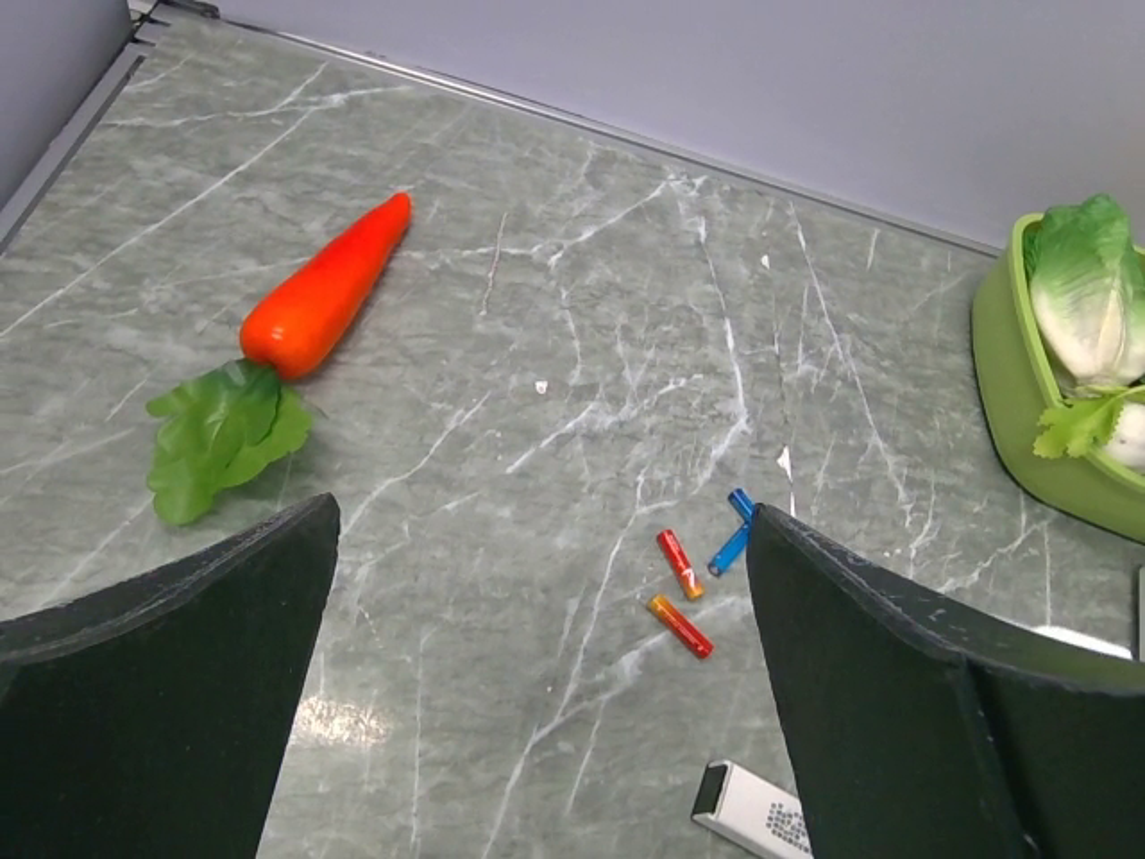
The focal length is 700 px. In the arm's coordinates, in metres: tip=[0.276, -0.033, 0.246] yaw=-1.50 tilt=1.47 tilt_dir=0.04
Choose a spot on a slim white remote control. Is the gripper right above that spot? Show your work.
Slim white remote control: pixel (741, 806)
Spot straight below the gripper: (418, 723)
Offset right in the image ≈ 0.156 m
Offset up in the image ≈ -0.032 m
Image right, in the arm's axes = (cos(yaw), sin(yaw)) = (cos(-1.50), sin(-1.50)) = (0.071, -0.997)
Image up, in the arm's axes = (-sin(yaw), cos(yaw)) = (0.997, 0.071)
Move = offset right × image right + offset up × image up = 0.156 × (0.071, -0.997) + (-0.032) × (0.997, 0.071) = (-0.021, -0.158) m
Goal = tip + move = (0.276, -0.033) + (-0.021, -0.158) = (0.255, -0.191) m
Distance to move = √((-0.021)² + (-0.158)²) = 0.159 m
Lined up (within 0.02 m)? 0.159 ≥ 0.02, so no
